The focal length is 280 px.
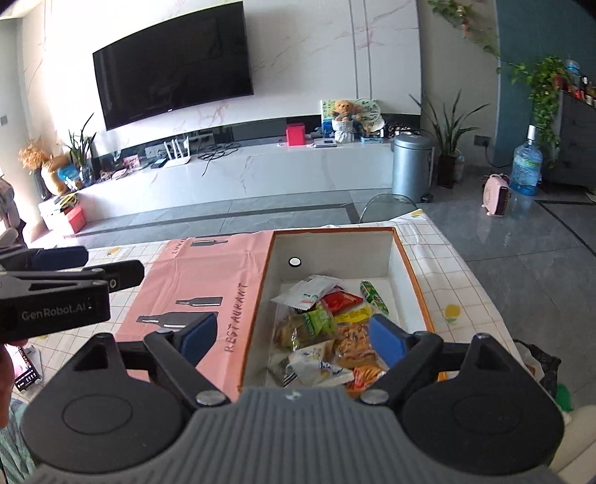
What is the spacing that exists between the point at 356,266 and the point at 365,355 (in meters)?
0.19

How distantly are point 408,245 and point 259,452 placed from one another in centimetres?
63.3

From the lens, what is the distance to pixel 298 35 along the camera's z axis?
1.45 m

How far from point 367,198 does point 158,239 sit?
4.435 ft

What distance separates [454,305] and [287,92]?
1.77 meters

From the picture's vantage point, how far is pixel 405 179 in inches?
63.86

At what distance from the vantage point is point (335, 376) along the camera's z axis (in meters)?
0.31

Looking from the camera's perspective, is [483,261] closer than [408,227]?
No

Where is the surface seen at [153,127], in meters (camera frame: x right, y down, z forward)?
(-1.089, -0.961, 1.810)

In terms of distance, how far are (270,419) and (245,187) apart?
1901 mm

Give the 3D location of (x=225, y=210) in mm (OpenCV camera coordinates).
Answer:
(-451, -273, 1794)

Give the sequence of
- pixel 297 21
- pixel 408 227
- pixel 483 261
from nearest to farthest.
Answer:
1. pixel 408 227
2. pixel 483 261
3. pixel 297 21

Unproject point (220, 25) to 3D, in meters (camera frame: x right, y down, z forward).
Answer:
(-0.475, -1.446, 1.310)

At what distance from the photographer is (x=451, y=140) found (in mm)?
1683

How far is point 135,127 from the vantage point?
179.7 cm

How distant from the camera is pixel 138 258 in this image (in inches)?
26.47

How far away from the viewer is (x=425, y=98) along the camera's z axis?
168.4 centimetres

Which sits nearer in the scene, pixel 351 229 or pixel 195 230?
pixel 351 229

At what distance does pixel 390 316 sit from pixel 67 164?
2.75 metres

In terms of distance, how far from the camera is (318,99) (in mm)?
1739

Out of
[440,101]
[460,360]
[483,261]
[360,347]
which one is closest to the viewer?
[460,360]

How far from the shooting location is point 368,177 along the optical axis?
1816 millimetres
